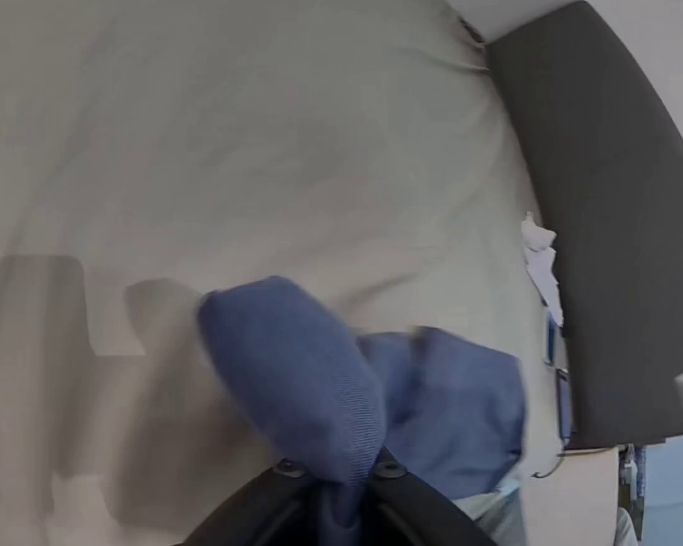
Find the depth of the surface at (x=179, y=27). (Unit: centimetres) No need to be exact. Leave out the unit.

23

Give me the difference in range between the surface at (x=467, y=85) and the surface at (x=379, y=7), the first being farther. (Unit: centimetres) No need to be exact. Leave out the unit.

31

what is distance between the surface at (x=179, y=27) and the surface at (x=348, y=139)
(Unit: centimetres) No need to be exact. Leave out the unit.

20

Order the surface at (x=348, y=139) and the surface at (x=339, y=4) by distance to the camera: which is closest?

surface at (x=348, y=139)

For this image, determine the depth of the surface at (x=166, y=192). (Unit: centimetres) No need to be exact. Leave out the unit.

21

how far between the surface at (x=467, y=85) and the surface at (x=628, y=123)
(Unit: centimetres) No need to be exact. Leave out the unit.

50

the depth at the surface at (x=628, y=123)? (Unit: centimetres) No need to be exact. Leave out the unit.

75

